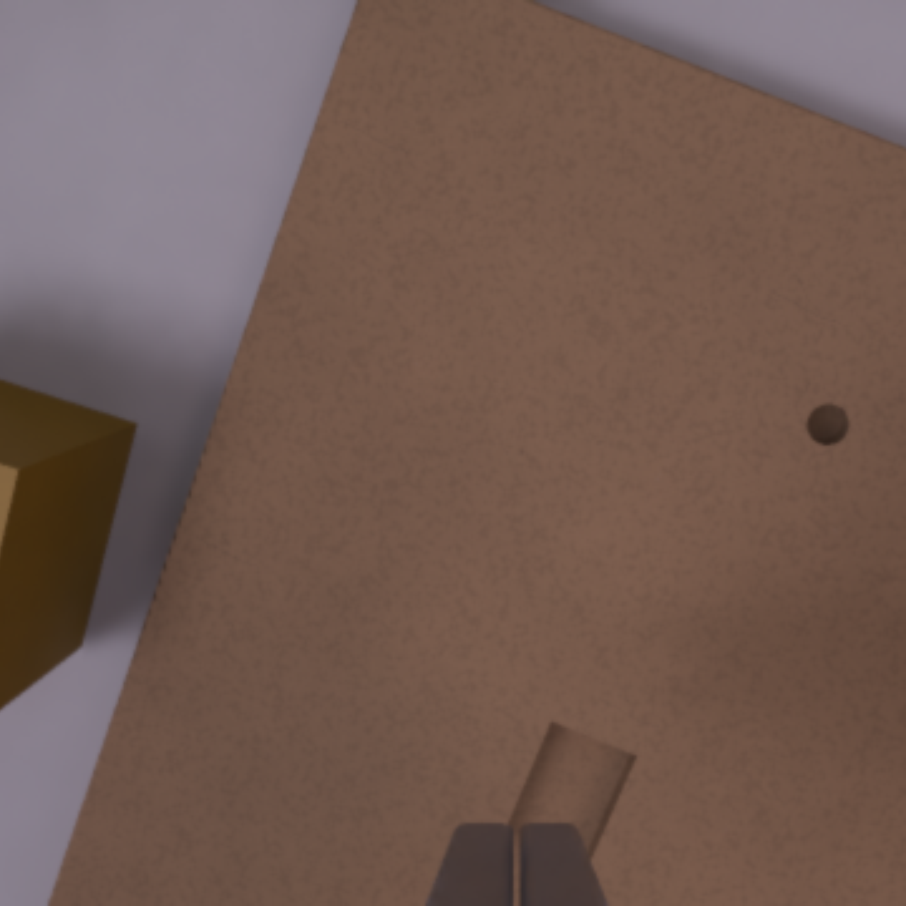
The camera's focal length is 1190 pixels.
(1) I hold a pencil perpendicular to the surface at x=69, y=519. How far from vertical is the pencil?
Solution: 90 degrees
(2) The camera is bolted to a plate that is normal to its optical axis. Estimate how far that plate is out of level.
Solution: 12 degrees
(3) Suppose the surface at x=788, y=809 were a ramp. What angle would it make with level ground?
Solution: 0 degrees
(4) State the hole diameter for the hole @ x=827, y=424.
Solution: 6mm
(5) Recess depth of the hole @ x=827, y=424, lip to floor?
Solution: 4mm
